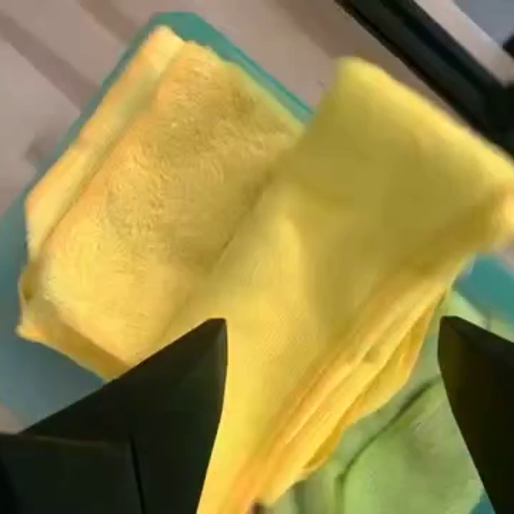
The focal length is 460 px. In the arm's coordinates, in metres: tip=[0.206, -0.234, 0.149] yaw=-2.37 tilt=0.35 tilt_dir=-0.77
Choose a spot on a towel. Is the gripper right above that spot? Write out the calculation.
Towel: pixel (137, 204)
Where the gripper would land: (318, 301)
Error right in the picture: about -0.080 m
Error up in the picture: about 0.041 m
Picture right, in the arm's axes = (cos(yaw), sin(yaw)) = (cos(-2.37), sin(-2.37)) = (-0.717, -0.697)
Picture up, in the arm's axes = (-sin(yaw), cos(yaw)) = (0.697, -0.717)
Move = error right * picture right + error up * picture up = -0.080 * (-0.717, -0.697) + 0.041 * (0.697, -0.717) = (0.086, 0.026) m
Target = tip + move = (0.206, -0.234) + (0.086, 0.026) = (0.292, -0.208) m
Length of the move = sqrt(0.086^2 + 0.026^2) = 0.090 m
Lined up (within 0.02 m)? 0.090 >= 0.02, so no
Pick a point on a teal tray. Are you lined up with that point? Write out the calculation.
Teal tray: pixel (26, 376)
Where the gripper would land: (318, 301)
Error right in the picture: about -0.168 m
Error up in the picture: about -0.053 m
Picture right, in the arm's axes = (cos(yaw), sin(yaw)) = (cos(-2.37), sin(-2.37)) = (-0.717, -0.697)
Picture up, in the arm's axes = (-sin(yaw), cos(yaw)) = (0.697, -0.717)
Move = error right * picture right + error up * picture up = -0.168 * (-0.717, -0.697) + (-0.053) * (0.697, -0.717) = (0.084, 0.155) m
Target = tip + move = (0.206, -0.234) + (0.084, 0.155) = (0.290, -0.079) m
Length of the move = sqrt(0.084^2 + 0.155^2) = 0.176 m
Lined up (within 0.02 m)? 0.176 >= 0.02, so no
